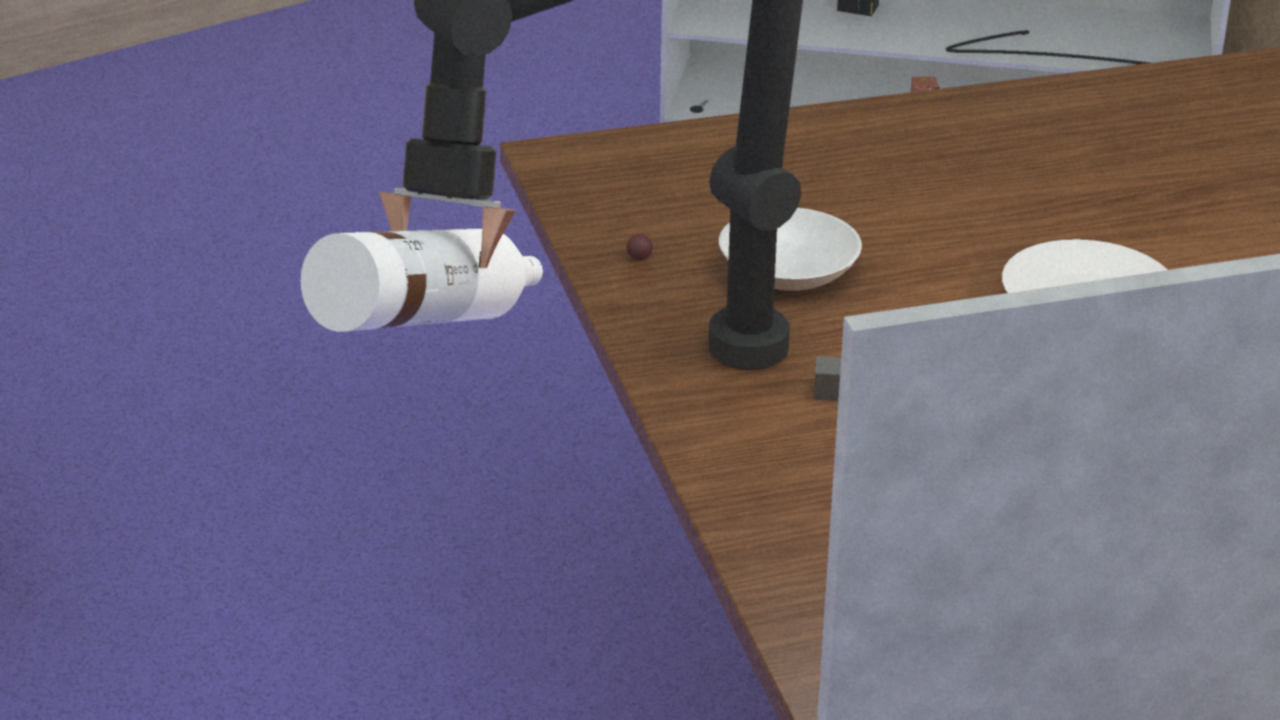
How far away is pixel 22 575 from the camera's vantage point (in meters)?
3.252

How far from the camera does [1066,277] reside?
270.2cm

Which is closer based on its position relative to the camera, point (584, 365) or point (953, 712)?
point (953, 712)

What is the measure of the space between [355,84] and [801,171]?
1775mm

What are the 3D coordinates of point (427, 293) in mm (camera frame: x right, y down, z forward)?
(-194, -61, 2197)

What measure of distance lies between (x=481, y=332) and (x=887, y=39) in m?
0.827

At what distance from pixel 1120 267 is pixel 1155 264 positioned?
0.129ft

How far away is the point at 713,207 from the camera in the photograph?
2836 mm

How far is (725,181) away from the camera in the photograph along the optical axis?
8.054 feet

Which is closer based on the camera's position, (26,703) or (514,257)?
(514,257)

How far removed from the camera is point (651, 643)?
3146mm

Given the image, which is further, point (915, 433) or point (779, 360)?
point (779, 360)

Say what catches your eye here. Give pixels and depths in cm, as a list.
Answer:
- cube (827, 378): 248.0 cm

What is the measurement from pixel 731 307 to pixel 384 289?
507 mm

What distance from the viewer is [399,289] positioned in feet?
7.079

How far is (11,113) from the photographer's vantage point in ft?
14.412

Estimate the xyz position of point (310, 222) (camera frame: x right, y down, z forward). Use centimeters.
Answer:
(-55.6, -23.2, 406.8)

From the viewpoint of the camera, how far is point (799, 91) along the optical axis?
413.1cm
